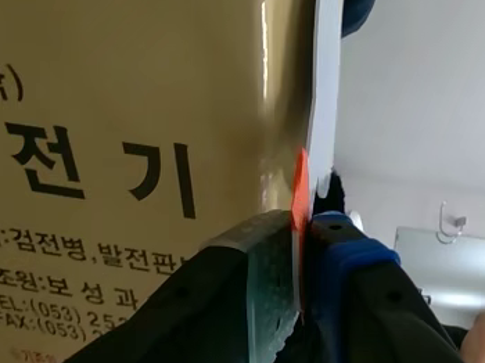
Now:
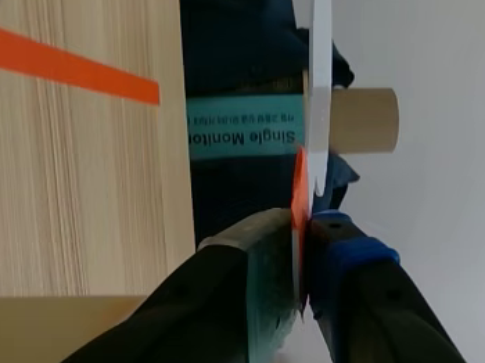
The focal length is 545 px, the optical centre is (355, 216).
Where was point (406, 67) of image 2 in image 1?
out of view
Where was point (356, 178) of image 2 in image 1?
out of view
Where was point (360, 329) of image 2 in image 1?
on the gripper
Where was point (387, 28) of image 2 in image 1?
out of view
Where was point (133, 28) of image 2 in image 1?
out of view
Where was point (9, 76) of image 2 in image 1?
out of view
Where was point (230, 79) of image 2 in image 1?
out of view
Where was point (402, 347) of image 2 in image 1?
on the gripper
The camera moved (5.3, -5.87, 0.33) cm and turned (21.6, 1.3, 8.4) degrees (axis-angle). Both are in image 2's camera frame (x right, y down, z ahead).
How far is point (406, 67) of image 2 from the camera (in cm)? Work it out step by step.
Match in image 1: out of view, so can't triangulate
Depth ≈ 106.7 cm
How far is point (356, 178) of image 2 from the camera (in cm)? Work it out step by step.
Match in image 1: out of view, so can't triangulate
Depth ≈ 73.6 cm
